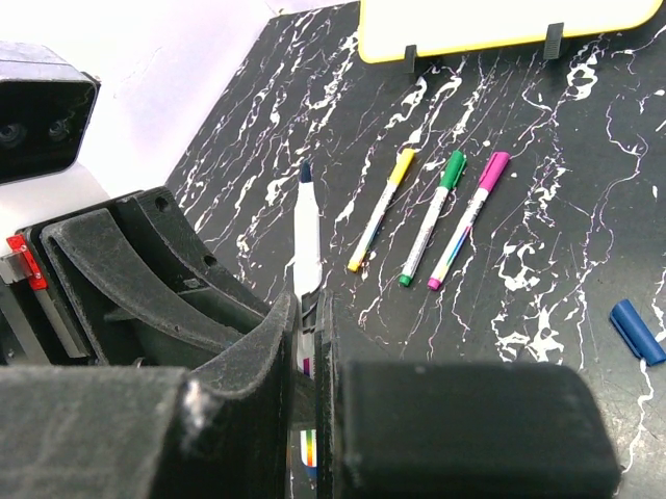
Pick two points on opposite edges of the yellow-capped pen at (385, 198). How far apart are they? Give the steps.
Real span: about 14.1 cm
Edges: (350, 270), (409, 149)
Apparent span = sqrt((409 - 350)^2 + (270 - 149)^2) = 135 px
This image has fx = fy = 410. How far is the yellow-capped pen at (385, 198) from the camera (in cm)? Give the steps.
Distance = focal length * real span / apparent span = 410 * 14.1 / 135 = 42.8 cm
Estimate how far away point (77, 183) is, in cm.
17.0
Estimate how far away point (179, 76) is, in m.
0.685
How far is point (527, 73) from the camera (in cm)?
40.5
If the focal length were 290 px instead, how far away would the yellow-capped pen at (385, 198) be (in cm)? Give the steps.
Distance = focal length * real span / apparent span = 290 * 14.1 / 135 = 30.3 cm
